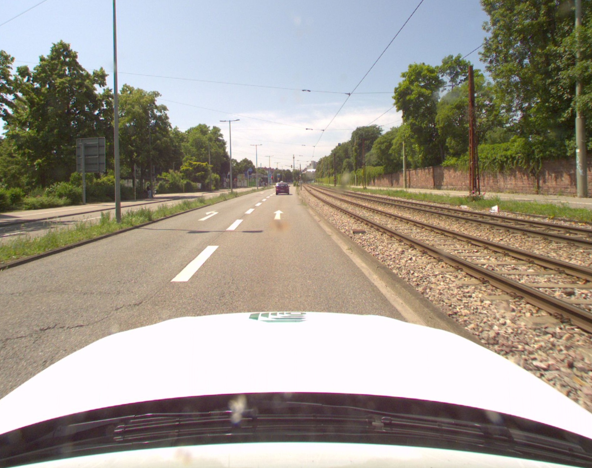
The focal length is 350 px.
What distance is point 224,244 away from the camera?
328 inches

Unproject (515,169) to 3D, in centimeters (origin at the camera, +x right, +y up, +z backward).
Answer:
(1362, 406, -2257)

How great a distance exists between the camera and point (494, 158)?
80.5 ft

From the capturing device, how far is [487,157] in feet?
84.2

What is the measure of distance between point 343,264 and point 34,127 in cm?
4169

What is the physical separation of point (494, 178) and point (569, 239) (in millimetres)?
20355

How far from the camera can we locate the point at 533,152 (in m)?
20.7

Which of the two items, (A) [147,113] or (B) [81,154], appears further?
(A) [147,113]

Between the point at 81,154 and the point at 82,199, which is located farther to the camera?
the point at 82,199

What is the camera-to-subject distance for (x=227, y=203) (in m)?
26.5

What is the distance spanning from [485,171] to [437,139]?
11654 mm

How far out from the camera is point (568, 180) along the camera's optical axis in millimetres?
19107

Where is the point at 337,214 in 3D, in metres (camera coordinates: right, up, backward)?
(1.70, 0.85, -15.04)

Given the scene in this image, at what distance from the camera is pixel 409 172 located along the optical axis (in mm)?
42422

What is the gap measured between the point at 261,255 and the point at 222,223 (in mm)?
6390

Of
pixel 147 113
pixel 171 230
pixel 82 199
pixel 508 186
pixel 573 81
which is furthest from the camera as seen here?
pixel 147 113

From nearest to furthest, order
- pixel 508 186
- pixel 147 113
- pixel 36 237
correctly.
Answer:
pixel 36 237 → pixel 508 186 → pixel 147 113

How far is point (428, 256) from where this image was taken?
21.4 feet

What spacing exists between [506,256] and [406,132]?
3135 cm

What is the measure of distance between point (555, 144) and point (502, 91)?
4.18m

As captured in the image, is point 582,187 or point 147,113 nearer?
point 582,187

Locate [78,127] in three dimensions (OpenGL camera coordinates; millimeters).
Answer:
(-23516, 11156, -35055)

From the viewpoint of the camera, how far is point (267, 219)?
14.3 metres
